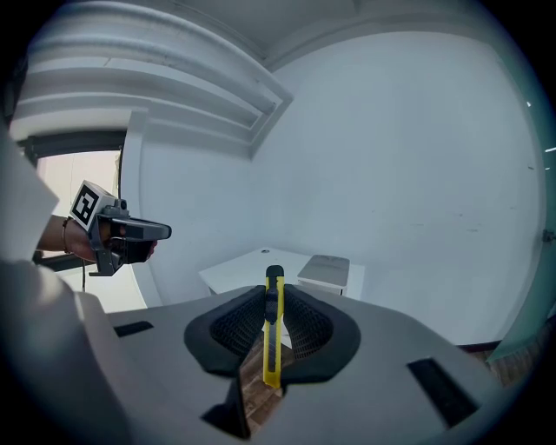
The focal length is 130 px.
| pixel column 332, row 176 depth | 79.3cm |
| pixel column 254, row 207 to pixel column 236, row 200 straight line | 20.4cm |
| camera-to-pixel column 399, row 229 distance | 58.4cm |
